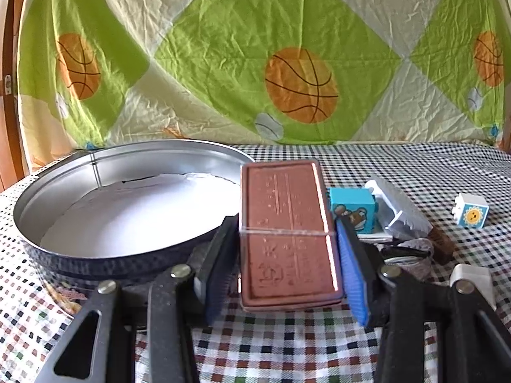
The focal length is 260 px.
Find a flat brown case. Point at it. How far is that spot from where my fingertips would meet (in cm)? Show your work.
Where the fingertips would meet: pixel (285, 224), depth ≈ 13.1 cm
Flat brown case: pixel (288, 235), depth ≈ 10.7 cm
Ahead = object depth − fingertip depth = 10.7 − 13.1 = -2.4 cm
Right of the fingertips ≈ 0.1 cm
Down from the fingertips ≈ -0.1 cm
Straight-line distance = √(ahead² + right² + down²) = √((-2.4)² + 0.1² + (-0.1)²) = 2.4 cm
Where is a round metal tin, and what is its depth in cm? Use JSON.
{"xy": [133, 202], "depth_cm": 28.5}
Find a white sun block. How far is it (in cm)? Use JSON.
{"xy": [470, 211], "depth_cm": 24.9}
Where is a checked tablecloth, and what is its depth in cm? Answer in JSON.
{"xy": [293, 353], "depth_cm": 12.6}
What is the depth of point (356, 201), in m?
0.212
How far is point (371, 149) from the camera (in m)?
0.556
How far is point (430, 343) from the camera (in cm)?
11.9
